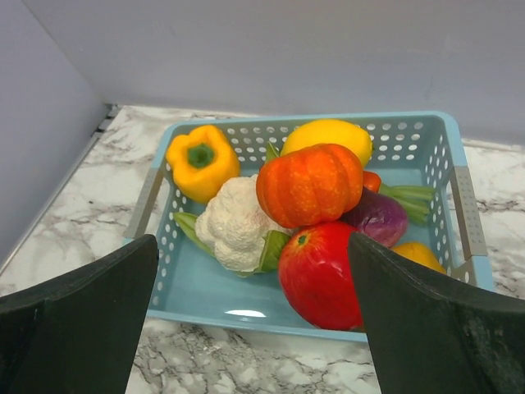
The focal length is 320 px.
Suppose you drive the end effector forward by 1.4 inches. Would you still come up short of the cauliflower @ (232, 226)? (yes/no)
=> Yes
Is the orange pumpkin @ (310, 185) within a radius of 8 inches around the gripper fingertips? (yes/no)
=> Yes
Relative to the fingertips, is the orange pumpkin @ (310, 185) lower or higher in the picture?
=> Higher
